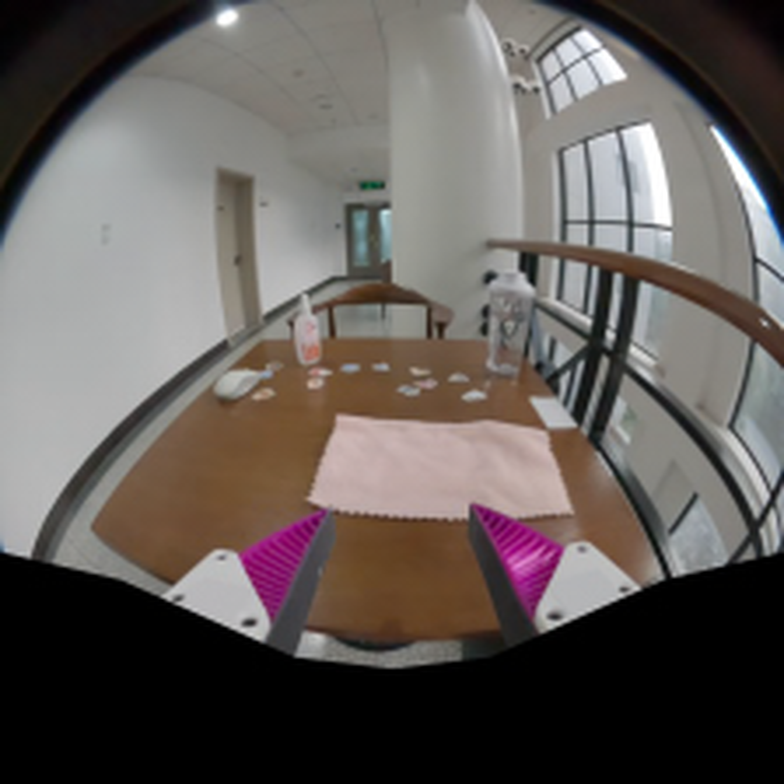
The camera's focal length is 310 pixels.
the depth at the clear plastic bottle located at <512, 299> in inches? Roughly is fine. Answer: It's 19 inches away.
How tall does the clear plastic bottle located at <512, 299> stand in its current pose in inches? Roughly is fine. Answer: I'd say 7 inches.
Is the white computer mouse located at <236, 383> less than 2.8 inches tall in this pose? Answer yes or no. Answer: Yes.
